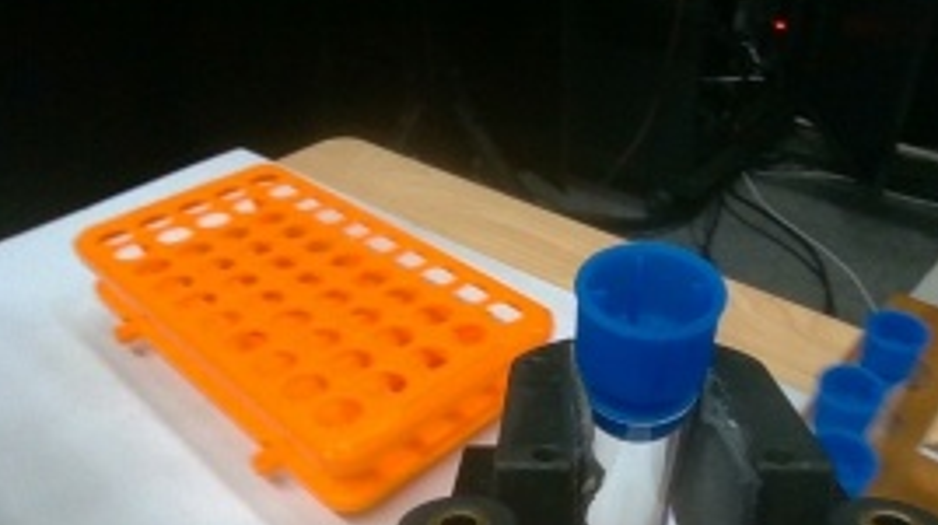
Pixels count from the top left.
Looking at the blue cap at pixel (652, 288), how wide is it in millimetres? 12 mm
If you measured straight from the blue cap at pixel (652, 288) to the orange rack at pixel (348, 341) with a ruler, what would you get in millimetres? 273 mm
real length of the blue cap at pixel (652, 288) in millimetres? 18 mm
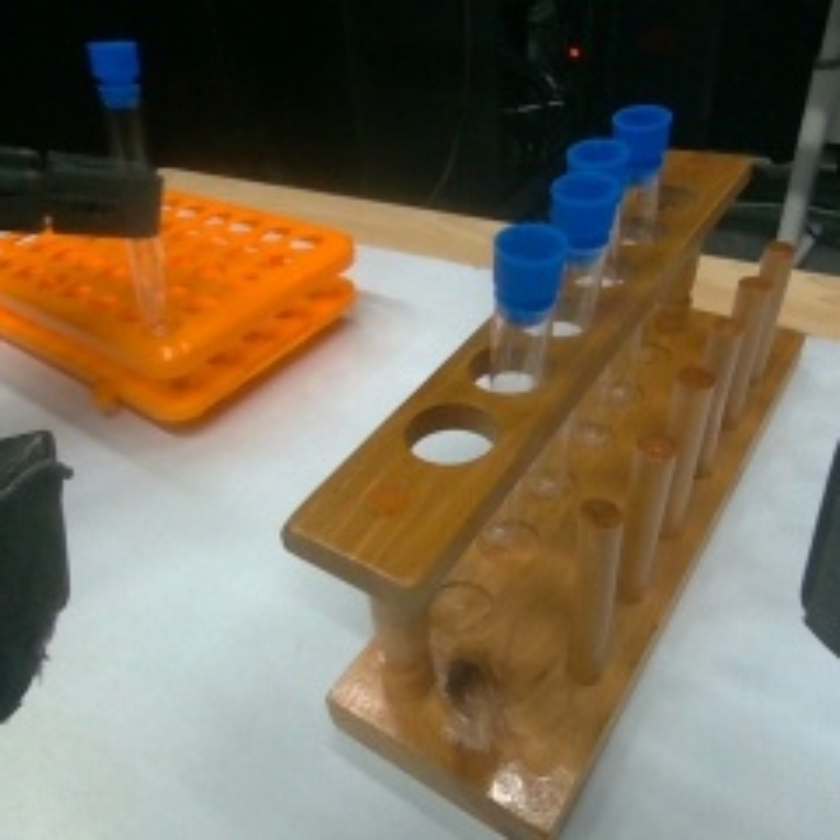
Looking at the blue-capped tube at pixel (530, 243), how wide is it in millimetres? 13 mm
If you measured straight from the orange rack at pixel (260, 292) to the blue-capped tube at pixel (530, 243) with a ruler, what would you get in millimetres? 180 mm
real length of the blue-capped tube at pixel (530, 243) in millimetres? 41 mm
